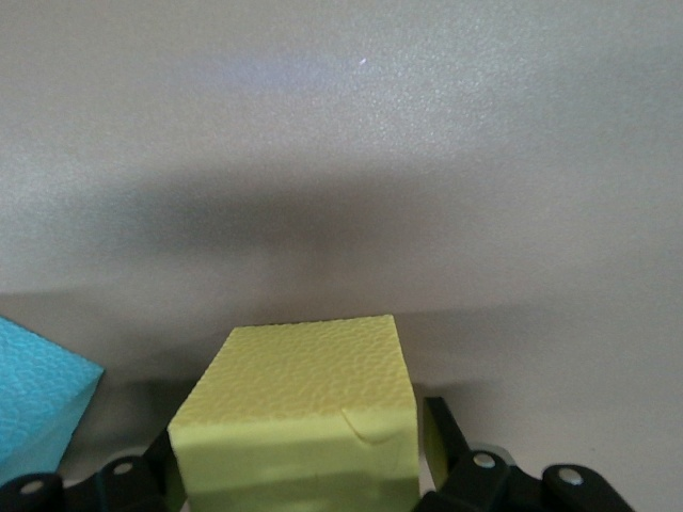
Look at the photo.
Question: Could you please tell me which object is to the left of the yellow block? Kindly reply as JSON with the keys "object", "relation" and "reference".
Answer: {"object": "blue block", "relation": "to the left of", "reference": "yellow block"}

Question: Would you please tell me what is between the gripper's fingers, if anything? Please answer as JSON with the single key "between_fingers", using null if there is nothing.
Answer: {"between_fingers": "yellow block"}

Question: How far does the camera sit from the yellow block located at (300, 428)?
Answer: 97 millimetres

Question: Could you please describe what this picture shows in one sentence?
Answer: A yellow block with a textured top sits between the black fingers of a gripper, with a blue textured block partly visible at the left and a plain greyish surface behind them.

